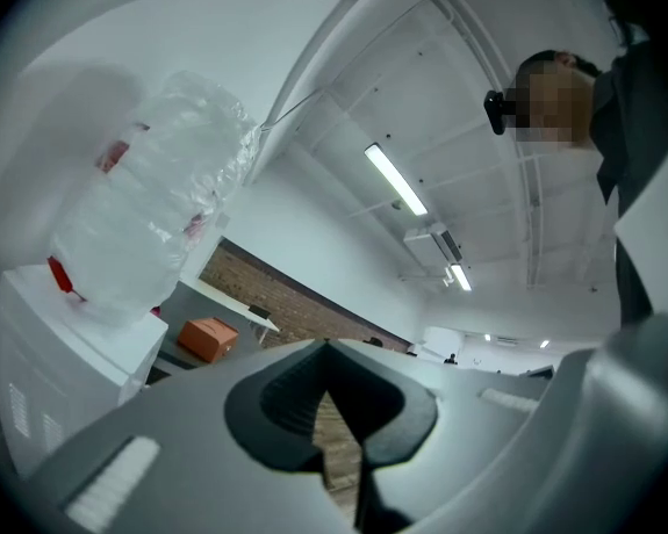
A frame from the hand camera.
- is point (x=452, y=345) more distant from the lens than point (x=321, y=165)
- yes
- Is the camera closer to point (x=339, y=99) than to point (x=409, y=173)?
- yes
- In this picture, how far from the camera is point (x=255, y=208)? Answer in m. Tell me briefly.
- Maybe 2.1 m.
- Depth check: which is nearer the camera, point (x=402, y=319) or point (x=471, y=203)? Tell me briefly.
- Pretty sure it's point (x=471, y=203).
